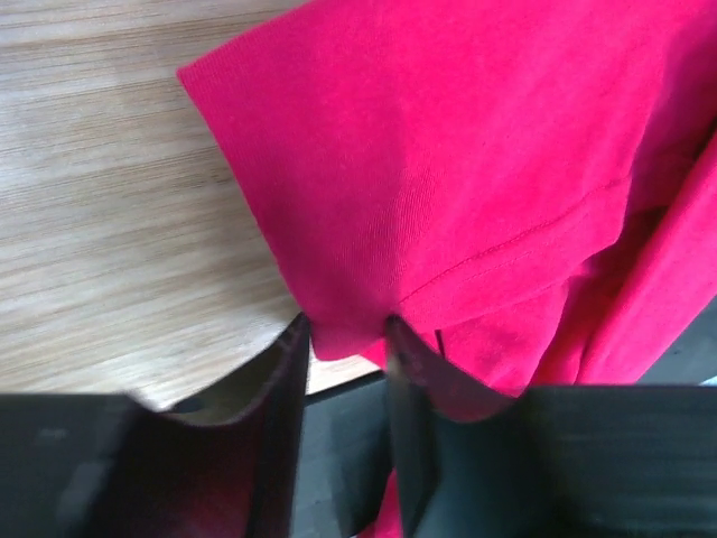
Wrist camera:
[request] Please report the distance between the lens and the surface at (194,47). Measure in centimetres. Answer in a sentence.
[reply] The distance from the camera to the surface at (194,47) is 10.0 centimetres.
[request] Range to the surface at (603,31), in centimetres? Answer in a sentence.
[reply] Looking through the camera, the surface at (603,31) is about 12.4 centimetres away.
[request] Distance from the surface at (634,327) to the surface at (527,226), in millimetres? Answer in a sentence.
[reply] As the crow flies, the surface at (527,226) to the surface at (634,327) is 75 millimetres.
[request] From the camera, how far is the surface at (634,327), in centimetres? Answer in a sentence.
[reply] The surface at (634,327) lies at roughly 17.8 centimetres from the camera.
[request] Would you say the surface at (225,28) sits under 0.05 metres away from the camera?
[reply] No.
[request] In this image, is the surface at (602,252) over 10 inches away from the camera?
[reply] No.
